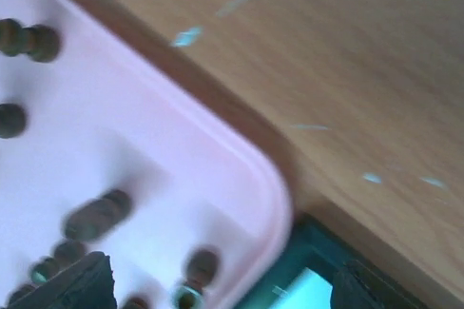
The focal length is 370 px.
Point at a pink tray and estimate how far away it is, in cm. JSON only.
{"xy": [112, 124], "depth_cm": 17.3}
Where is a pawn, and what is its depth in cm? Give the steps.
Pixel: (5, 35)
Endpoints: (9, 56), (16, 21)
Size in pixels = √((16 − 9)² + (56 − 21)²) = 36 px
Real size ≈ 1.4 cm
Distance = focal length × real size ÷ size in pixels = 370 × 1.4 ÷ 36 = 14.4 cm
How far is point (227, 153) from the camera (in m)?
0.165
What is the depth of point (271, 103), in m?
0.162
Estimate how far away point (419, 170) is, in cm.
15.5
